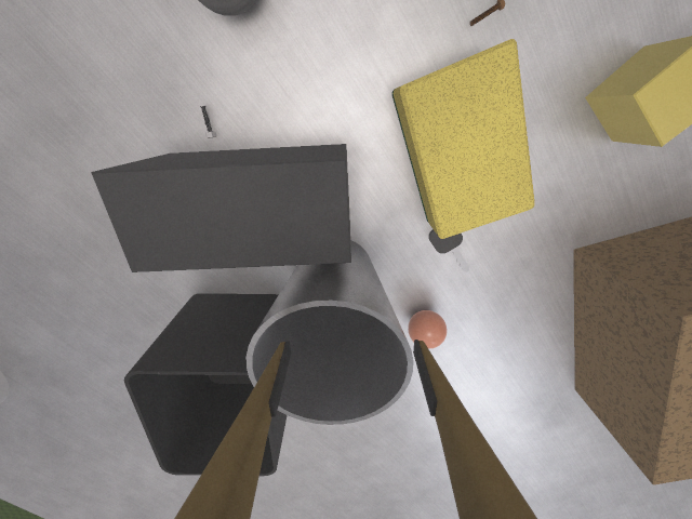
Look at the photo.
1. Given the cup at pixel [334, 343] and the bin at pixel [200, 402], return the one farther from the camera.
the bin
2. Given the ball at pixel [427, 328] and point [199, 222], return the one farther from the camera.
the ball at pixel [427, 328]
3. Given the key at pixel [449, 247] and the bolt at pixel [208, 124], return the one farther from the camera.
the key
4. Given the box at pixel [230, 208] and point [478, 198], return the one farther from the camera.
point [478, 198]
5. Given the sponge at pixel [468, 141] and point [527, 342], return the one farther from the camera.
point [527, 342]
